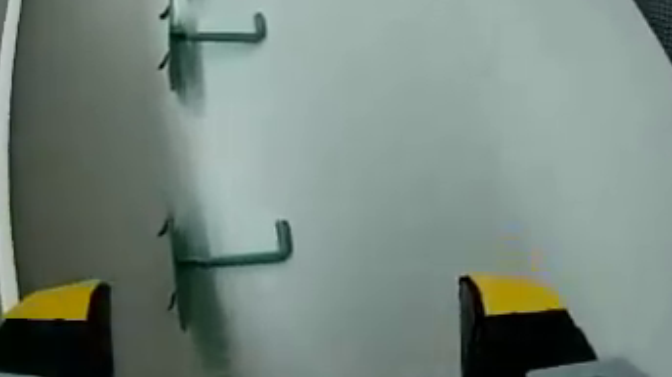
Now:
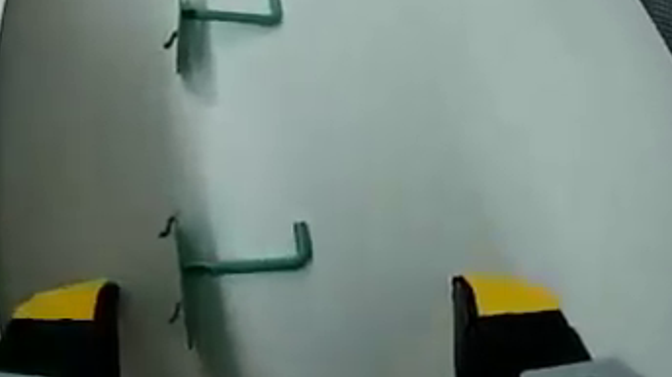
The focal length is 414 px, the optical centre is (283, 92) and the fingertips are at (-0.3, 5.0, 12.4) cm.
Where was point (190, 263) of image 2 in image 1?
[184, 258]
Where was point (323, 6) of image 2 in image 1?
[309, 17]
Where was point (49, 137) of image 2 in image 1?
[63, 150]
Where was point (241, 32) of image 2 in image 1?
[228, 49]
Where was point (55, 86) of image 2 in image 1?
[66, 104]
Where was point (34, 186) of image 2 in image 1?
[52, 194]
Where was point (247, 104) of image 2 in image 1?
[235, 115]
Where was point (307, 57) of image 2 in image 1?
[294, 67]
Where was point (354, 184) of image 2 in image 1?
[336, 185]
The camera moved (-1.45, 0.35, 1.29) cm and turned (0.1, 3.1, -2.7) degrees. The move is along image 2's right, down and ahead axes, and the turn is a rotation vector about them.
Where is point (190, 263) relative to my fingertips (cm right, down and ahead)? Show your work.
Same point in image 1: (184, 258)
Lens distortion: noticeable, but triangulation still works here
Without the rotation = (184, 258) rotated by (-0.1, -3.1, 2.7) degrees = (152, 256)
Parallax in x = 152 - 190 = -38 px
Pixels from centre = 152 - 283 = -131 px
Depth = (focal length × move right - pixels from centre × move ahead) / parallax = (414 × (-1.45) - (-131) × 1.29) / (-38) = (-600.3 - (-168.99)) / (-38) = -431.31 / (-38) = 11.4 cm
Right of the camera ≈ -2.7 cm
Down from the camera ≈ 5.0 cm
From the fingertips = (right, down, depth) - fingertips = (-2.7, 5.0, 11.4) - (-0.3, 5.0, 12.4) = (-2.4, 0.0, -1.0) cm
Between the fingers? maybe
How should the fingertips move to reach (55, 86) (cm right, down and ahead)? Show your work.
Same point in image 1: (66, 104)
Lens distortion: noticeable, but triangulation still works here
Without the rotation = (66, 104) rotated by (-0.1, -3.1, 2.7) degrees = (36, 94)
Parallax in x = 36 - 55 = -19 px
Pixels from centre = 36 - 283 = -247 px
Depth = (focal length × move right - pixels from centre × move ahead) / parallax = (414 × (-1.45) - (-247) × 1.29) / (-19) = (-600.3 - (-318.63)) / (-19) = -281.67 / (-19) = 14.8 cm
Right of the camera ≈ -9.1 cm
Down from the camera ≈ -0.2 cm
From the fingertips = (right, down, depth) - fingertips = (-9.1, -0.2, 14.8) - (-0.3, 5.0, 12.4) = (-8.8, -5.2, 2.4) cm
Between the fingers? no
